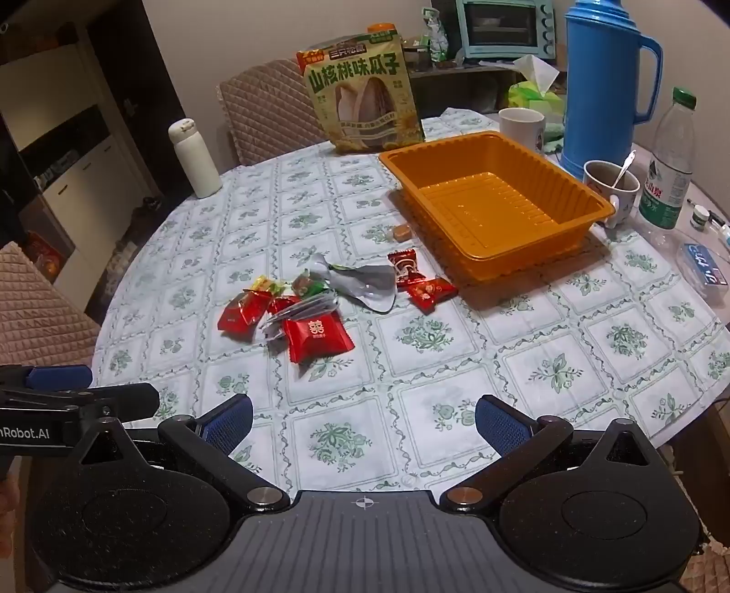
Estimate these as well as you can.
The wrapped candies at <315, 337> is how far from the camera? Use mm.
319
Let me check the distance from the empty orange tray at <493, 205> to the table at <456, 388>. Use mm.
288
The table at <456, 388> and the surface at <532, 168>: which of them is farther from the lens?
surface at <532, 168>
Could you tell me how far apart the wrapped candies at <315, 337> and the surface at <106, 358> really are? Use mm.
357
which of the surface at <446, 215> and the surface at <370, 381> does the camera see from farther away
surface at <446, 215>
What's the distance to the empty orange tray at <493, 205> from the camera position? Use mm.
442
